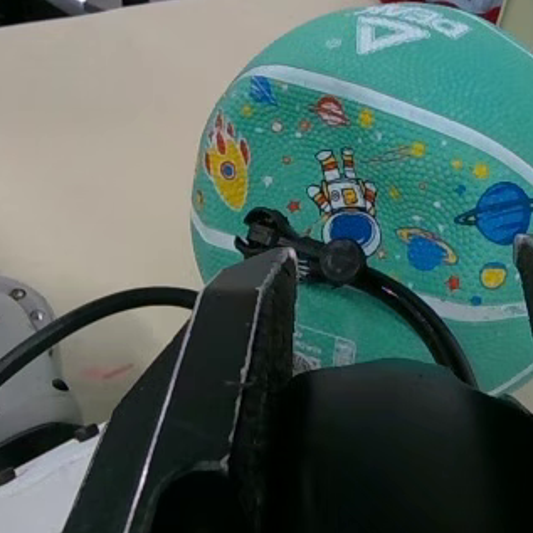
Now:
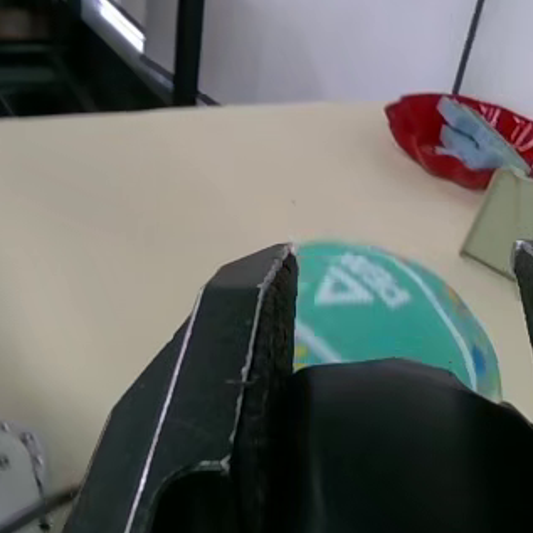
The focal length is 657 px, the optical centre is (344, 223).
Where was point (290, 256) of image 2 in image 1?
on the gripper
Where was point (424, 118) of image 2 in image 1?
out of view
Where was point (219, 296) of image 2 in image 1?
on the gripper
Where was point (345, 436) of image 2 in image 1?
on the gripper
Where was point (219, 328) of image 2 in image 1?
on the gripper
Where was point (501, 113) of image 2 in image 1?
out of view
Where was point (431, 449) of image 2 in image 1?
on the gripper
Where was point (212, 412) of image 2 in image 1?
on the gripper
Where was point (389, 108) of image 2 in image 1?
out of view
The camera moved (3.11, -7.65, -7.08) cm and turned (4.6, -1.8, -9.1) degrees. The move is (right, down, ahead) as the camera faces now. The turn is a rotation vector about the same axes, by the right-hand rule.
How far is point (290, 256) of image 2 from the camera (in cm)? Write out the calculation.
Match in image 1: it moves with the camera, so can't triangulate
Estimated depth ≈ 9.4 cm
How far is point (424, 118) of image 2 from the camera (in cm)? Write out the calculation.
Match in image 1: out of view, so can't triangulate
Estimated depth ≈ 89.2 cm
